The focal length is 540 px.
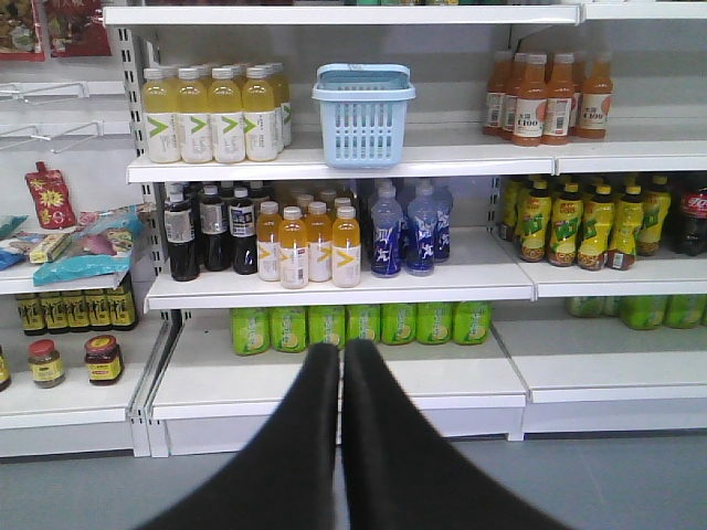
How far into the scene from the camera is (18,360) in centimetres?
140.9

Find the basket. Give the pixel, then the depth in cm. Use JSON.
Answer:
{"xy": [363, 116], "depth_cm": 104.1}

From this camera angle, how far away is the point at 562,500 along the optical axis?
1.205 m

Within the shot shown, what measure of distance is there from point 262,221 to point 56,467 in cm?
75.9

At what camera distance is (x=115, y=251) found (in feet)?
4.011

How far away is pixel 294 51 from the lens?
1.378 meters

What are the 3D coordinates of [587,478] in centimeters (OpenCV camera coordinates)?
(56.6, 54.0, 126.1)

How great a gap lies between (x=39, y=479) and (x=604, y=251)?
56.21 inches

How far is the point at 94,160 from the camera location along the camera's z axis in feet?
4.675

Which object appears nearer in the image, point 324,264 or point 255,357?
point 324,264

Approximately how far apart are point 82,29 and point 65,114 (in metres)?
0.219

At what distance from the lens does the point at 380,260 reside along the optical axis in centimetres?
128.9

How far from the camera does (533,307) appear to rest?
165.8cm

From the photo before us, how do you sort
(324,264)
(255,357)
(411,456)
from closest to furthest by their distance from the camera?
(411,456), (324,264), (255,357)

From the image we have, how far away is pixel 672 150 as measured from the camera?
1.196m

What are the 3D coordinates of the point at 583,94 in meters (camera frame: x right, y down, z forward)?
(0.582, -0.360, 1.310)

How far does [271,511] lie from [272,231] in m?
1.182

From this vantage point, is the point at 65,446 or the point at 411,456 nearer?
the point at 411,456
